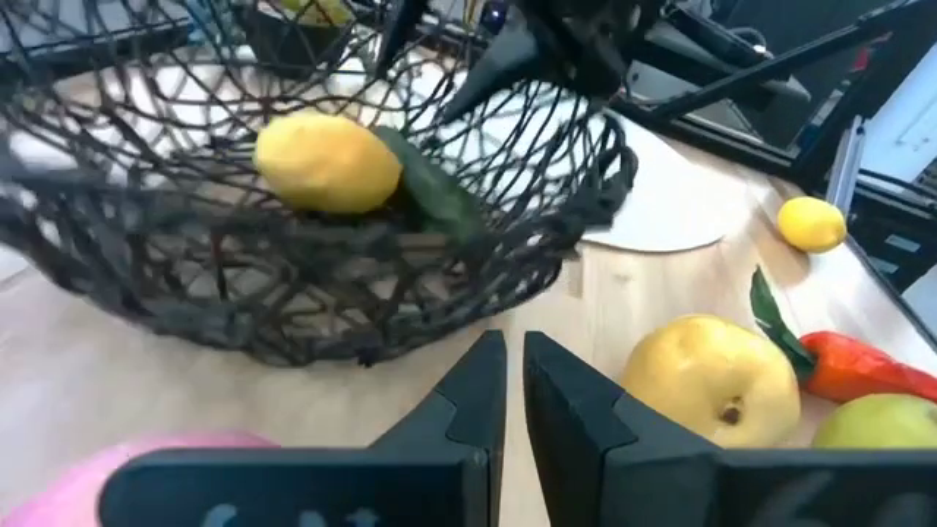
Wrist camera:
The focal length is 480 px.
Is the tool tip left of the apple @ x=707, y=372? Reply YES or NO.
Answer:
YES
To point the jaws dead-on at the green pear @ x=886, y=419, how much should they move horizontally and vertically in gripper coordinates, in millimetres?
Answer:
177 right; 82 down
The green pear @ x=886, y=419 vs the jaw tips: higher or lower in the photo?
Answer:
lower
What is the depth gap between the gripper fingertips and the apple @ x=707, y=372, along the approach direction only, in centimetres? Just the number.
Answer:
8.6
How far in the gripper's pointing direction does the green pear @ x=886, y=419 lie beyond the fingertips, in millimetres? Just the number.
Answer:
81
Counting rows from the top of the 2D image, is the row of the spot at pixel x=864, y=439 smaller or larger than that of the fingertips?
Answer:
larger
